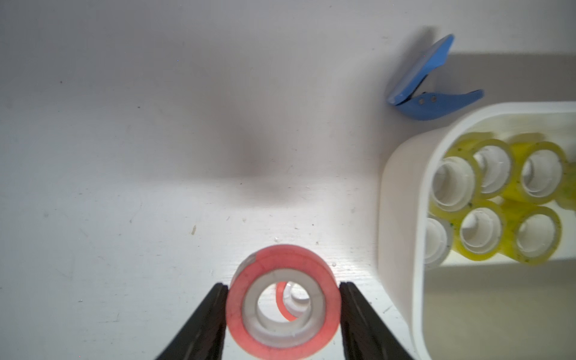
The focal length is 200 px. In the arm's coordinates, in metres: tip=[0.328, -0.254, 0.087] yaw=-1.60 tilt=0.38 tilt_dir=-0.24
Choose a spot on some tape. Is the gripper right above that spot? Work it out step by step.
Tape: pixel (268, 339)
Where the gripper would land: (277, 230)
Error right in the picture: about -0.008 m
Error up in the picture: about -0.017 m
Picture right, in the arm's axes = (cos(yaw), sin(yaw)) = (cos(-1.60), sin(-1.60)) = (-0.029, -1.000)
Picture up, in the arm's axes = (-sin(yaw), cos(yaw)) = (1.000, -0.029)
Move = error right * picture right + error up * picture up = -0.008 * (-0.029, -1.000) + (-0.017) * (1.000, -0.029) = (-0.017, 0.008) m
Goal = tip + move = (0.328, -0.254) + (-0.017, 0.008) = (0.311, -0.246) m
Length of the move = sqrt((-0.017)^2 + 0.008^2) = 0.019 m
Lined up (within 0.02 m)? 0.019 < 0.02, so yes
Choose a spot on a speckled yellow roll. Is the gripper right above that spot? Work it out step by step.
Speckled yellow roll: pixel (478, 230)
Where the gripper would land: (277, 230)
Error right in the picture: about 0.177 m
Error up in the picture: about -0.002 m
Picture right, in the arm's axes = (cos(yaw), sin(yaw)) = (cos(-1.60), sin(-1.60)) = (-0.029, -1.000)
Picture up, in the arm's axes = (-sin(yaw), cos(yaw)) = (1.000, -0.029)
Move = error right * picture right + error up * picture up = 0.177 * (-0.029, -1.000) + (-0.002) * (1.000, -0.029) = (-0.007, -0.177) m
Goal = tip + move = (0.328, -0.254) + (-0.007, -0.177) = (0.321, -0.431) m
Length of the move = sqrt((-0.007)^2 + (-0.177)^2) = 0.177 m
Lined up (within 0.02 m)? 0.177 >= 0.02, so no
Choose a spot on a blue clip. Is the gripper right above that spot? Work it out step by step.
Blue clip: pixel (430, 105)
Where the gripper would land: (277, 230)
Error right in the picture: about 0.114 m
Error up in the picture: about 0.094 m
Picture right, in the arm's axes = (cos(yaw), sin(yaw)) = (cos(-1.60), sin(-1.60)) = (-0.029, -1.000)
Picture up, in the arm's axes = (-sin(yaw), cos(yaw)) = (1.000, -0.029)
Move = error right * picture right + error up * picture up = 0.114 * (-0.029, -1.000) + 0.094 * (1.000, -0.029) = (0.091, -0.117) m
Goal = tip + move = (0.328, -0.254) + (0.091, -0.117) = (0.419, -0.371) m
Length of the move = sqrt(0.091^2 + (-0.117)^2) = 0.148 m
Lined up (within 0.02 m)? 0.148 >= 0.02, so no
